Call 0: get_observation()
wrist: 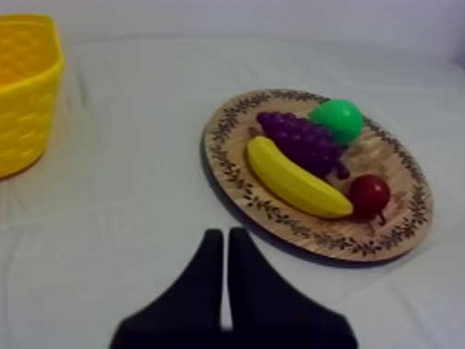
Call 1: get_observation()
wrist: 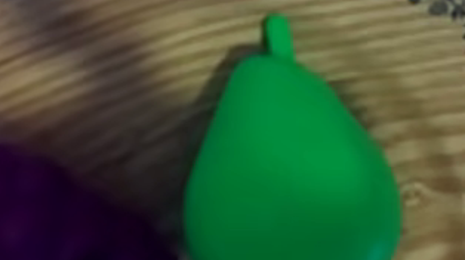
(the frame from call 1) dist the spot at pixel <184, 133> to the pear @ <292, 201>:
0.06 meters
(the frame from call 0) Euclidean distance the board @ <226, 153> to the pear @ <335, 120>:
0.16 meters
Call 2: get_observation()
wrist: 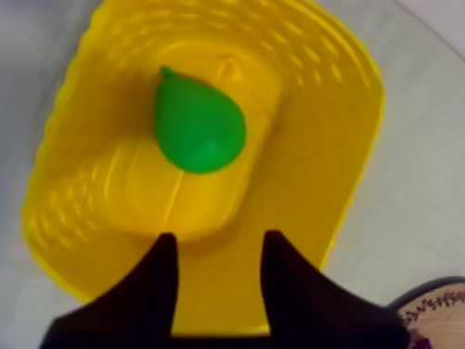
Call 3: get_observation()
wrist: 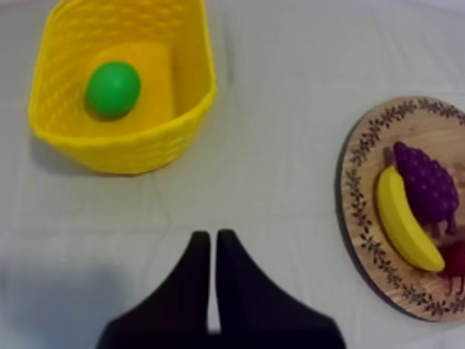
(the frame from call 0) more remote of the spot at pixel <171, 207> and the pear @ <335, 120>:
The pear @ <335, 120>
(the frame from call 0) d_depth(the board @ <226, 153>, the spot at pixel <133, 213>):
0.08 meters
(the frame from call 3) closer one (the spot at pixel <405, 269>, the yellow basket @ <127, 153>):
The yellow basket @ <127, 153>
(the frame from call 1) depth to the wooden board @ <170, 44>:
0.20 meters
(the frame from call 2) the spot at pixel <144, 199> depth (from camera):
0.30 meters
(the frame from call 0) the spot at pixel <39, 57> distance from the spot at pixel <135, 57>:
0.20 meters
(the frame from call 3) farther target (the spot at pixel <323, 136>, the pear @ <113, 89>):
The spot at pixel <323, 136>
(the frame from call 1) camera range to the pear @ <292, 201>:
0.16 meters
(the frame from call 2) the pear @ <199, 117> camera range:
0.24 meters
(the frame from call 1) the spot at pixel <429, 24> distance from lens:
0.21 meters
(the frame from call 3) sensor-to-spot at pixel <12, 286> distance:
0.36 meters
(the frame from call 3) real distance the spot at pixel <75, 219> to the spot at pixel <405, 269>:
0.41 meters
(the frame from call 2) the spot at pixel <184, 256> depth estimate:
0.31 meters
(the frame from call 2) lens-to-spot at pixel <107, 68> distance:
0.23 meters
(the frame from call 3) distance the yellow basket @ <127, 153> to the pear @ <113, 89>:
0.10 meters
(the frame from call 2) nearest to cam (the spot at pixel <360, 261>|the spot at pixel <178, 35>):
The spot at pixel <178, 35>
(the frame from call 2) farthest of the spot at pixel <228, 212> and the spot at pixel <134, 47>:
The spot at pixel <228, 212>
